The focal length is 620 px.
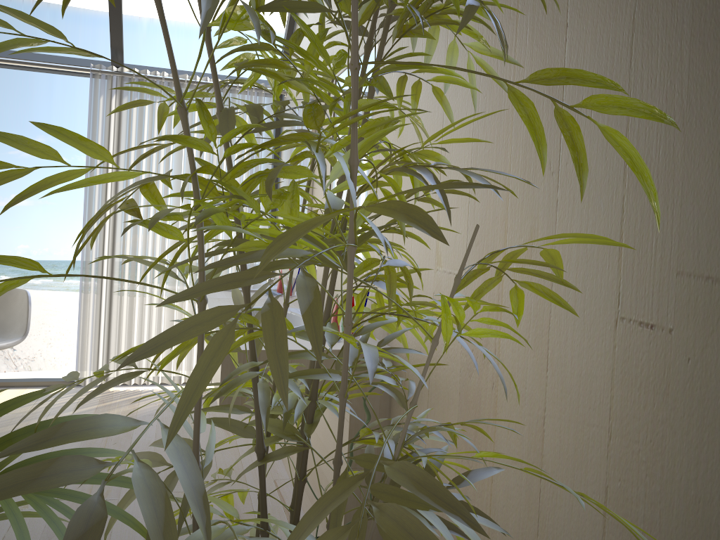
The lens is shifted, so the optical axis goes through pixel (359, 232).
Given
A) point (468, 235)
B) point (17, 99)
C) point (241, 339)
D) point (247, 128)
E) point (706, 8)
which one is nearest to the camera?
point (247, 128)

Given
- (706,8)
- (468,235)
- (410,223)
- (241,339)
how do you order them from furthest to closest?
(468,235), (706,8), (241,339), (410,223)

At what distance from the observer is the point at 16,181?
13.1 meters

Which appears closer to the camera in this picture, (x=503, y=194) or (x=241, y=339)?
(x=241, y=339)

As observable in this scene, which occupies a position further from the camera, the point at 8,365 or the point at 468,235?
the point at 8,365

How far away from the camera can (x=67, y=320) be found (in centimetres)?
1352

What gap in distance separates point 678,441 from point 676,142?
16.3 inches

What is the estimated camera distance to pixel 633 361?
0.94 m

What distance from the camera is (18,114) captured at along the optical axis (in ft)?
42.7

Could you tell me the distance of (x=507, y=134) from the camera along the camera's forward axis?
1.34 metres

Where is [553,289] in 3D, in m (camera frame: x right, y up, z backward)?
(0.36, -0.10, -1.15)

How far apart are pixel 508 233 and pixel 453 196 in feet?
0.99

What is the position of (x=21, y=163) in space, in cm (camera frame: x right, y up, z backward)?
(-711, 145, -1308)

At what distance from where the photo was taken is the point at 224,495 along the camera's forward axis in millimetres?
897

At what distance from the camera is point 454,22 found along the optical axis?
75cm

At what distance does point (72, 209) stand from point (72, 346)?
9.75ft

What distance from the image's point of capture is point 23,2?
1300 centimetres

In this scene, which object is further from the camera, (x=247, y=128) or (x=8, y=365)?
(x=8, y=365)

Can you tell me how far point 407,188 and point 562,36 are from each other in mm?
823

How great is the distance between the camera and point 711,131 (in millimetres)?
822

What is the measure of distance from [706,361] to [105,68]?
13.3ft

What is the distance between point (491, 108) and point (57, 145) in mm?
13819

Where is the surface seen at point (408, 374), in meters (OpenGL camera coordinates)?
(0.14, -0.42, -1.83)
